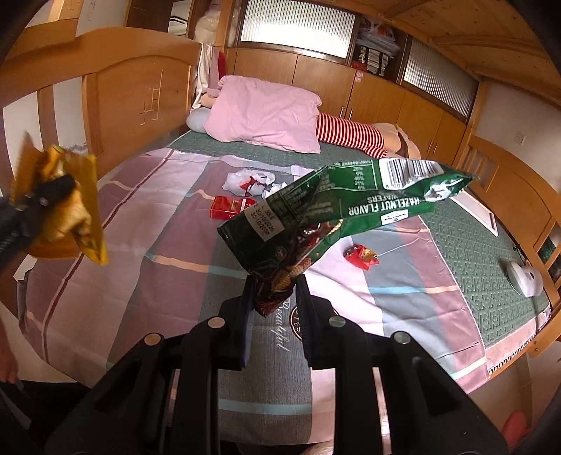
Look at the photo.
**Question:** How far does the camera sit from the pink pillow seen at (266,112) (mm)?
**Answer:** ~825 mm

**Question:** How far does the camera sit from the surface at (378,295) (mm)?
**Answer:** ~348 mm

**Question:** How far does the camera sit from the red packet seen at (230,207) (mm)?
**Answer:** ~443 mm

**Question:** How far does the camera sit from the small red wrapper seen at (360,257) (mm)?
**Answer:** ~385 mm

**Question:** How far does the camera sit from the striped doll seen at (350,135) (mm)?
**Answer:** ~990 mm

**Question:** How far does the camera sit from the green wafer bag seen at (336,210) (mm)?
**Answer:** ~90 mm

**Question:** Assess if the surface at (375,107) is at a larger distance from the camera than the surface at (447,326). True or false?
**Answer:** True

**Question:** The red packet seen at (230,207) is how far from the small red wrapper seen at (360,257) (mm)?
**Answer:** ~281 mm

